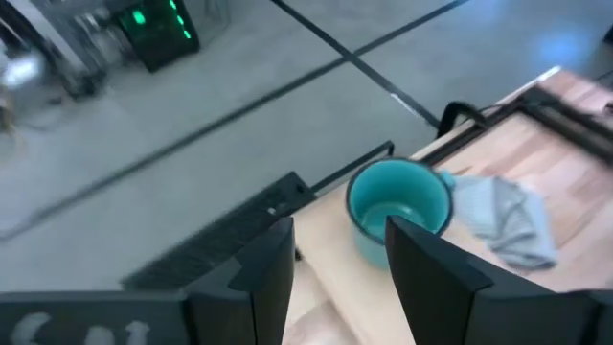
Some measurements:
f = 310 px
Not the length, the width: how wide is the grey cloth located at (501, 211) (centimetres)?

14.9 centimetres.

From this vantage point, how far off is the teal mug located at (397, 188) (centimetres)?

42.4 centimetres.

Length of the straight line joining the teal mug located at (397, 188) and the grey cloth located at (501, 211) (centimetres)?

24.8 centimetres.

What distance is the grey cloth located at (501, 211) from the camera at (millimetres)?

538 millimetres.

